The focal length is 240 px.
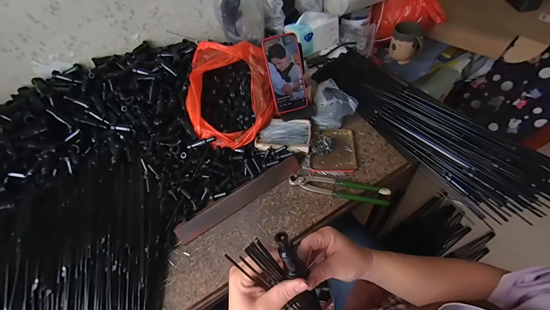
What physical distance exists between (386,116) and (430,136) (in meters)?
0.102

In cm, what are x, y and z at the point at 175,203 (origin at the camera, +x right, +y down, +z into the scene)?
(-20.9, 10.1, 50.6)

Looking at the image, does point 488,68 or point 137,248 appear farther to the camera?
point 488,68

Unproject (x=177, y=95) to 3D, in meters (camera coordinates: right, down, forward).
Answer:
(-0.253, -0.154, 0.628)

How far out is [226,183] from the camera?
52.1 centimetres

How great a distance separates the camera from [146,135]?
0.577 metres

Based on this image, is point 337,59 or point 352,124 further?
point 337,59

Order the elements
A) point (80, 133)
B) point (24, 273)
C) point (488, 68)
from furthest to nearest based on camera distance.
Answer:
point (488, 68) > point (80, 133) > point (24, 273)

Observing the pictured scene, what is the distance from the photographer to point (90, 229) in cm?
45.5

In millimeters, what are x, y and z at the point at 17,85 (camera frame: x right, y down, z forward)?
(-658, -177, 619)

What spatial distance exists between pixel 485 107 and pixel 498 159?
85.6cm

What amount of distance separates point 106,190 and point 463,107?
1417 millimetres

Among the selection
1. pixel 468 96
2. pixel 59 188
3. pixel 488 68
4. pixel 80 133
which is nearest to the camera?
pixel 59 188

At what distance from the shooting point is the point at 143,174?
52.0 centimetres

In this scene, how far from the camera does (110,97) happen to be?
0.629 metres

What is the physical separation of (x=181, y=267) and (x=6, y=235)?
342 millimetres

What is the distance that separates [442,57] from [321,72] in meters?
0.607

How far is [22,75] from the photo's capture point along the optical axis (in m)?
0.611

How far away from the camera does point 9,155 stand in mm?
539

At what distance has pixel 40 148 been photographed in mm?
562

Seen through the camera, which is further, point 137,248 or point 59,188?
point 59,188

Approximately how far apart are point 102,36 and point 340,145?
682 millimetres

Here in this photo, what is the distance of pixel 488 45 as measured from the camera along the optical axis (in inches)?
31.00
